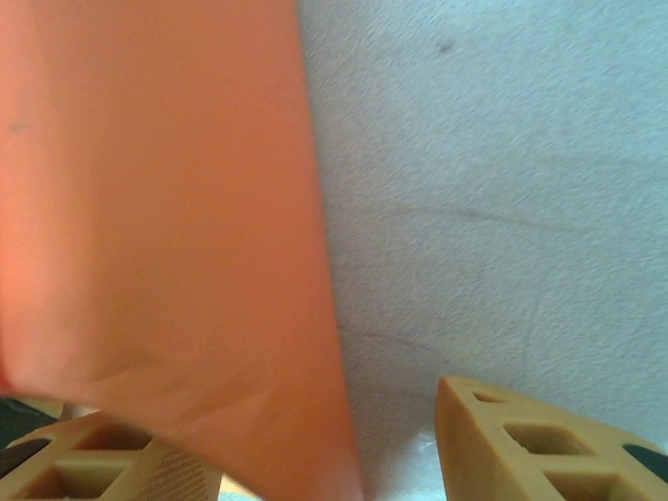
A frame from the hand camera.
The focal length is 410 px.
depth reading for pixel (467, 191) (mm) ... 88
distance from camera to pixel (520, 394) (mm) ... 80
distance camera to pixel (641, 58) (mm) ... 74
